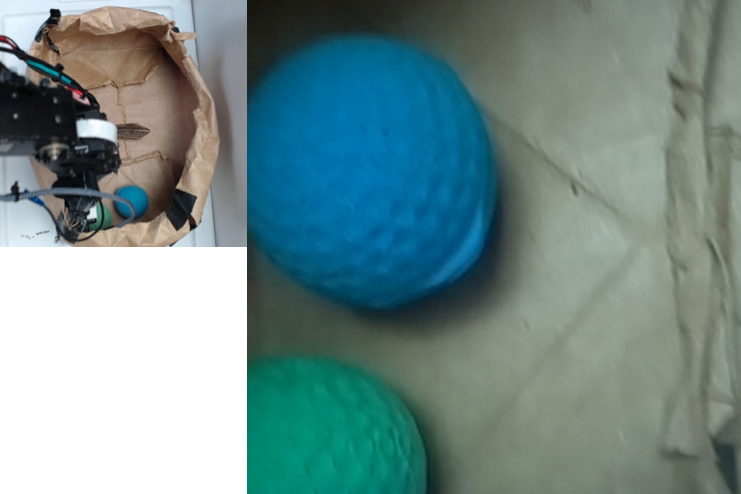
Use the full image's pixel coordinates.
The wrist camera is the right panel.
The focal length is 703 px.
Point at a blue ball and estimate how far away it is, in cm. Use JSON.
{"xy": [360, 166], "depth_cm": 9.6}
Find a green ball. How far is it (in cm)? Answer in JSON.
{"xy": [294, 467], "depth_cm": 9.9}
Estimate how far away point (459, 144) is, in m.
0.10
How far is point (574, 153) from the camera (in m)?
0.12
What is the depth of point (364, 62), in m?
0.10
